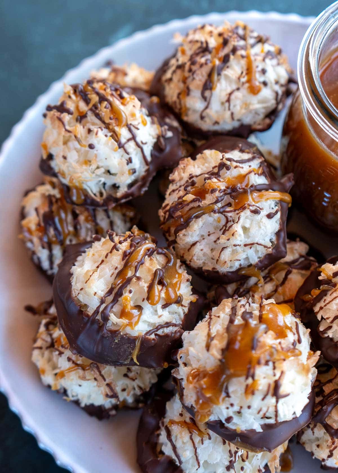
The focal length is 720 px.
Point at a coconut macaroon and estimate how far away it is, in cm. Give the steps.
Pixel: (248, 372)
Endpoints: (232, 299), (265, 449)
Apparent span = sqrt((265 - 232)^2 + (449 - 299)^2) = 154 px
Actual span: about 4.8 cm
Distance from the camera = focal length * actual span / apparent span = 720 * 4.8 / 154 = 22.4 cm
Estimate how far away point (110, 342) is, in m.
0.238
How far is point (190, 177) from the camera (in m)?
0.259
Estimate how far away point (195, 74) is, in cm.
27.7
